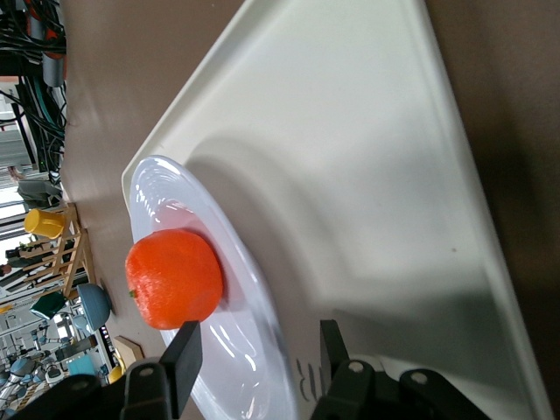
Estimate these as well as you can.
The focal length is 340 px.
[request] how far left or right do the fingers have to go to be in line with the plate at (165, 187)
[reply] left: 66 millimetres
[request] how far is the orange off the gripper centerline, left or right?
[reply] left: 59 millimetres
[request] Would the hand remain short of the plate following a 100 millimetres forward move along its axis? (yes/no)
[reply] no
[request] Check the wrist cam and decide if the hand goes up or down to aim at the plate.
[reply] up
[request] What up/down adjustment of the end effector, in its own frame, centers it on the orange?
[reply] up: 9 millimetres
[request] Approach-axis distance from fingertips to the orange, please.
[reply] 59 millimetres
